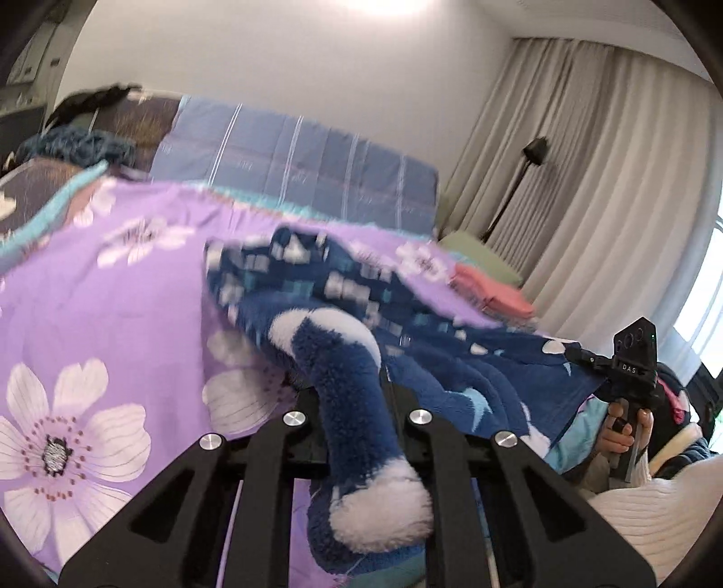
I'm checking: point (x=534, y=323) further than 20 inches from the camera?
yes

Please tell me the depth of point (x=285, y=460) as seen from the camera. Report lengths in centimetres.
about 6 centimetres

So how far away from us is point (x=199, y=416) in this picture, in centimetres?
about 23 centimetres

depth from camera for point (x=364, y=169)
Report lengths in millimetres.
about 1311 millimetres

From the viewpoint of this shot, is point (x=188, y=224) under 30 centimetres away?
no

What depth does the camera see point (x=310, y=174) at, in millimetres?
about 1156 millimetres

